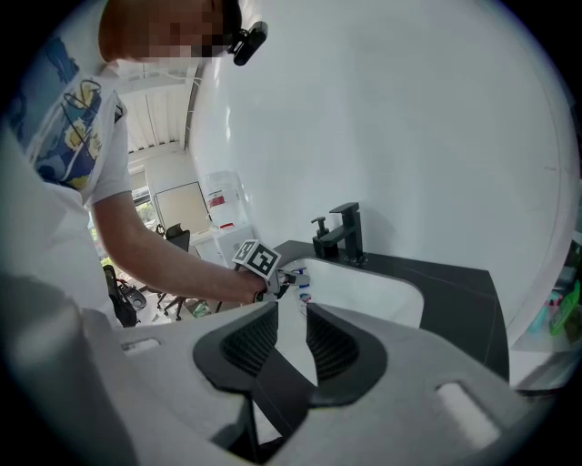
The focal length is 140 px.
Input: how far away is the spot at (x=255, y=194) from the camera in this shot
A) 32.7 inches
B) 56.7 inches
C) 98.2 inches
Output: A)
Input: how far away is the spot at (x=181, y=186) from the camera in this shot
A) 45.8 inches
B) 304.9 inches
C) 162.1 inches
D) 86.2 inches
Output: D)
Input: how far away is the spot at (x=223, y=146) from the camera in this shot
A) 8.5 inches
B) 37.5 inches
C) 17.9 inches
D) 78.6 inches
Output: B)
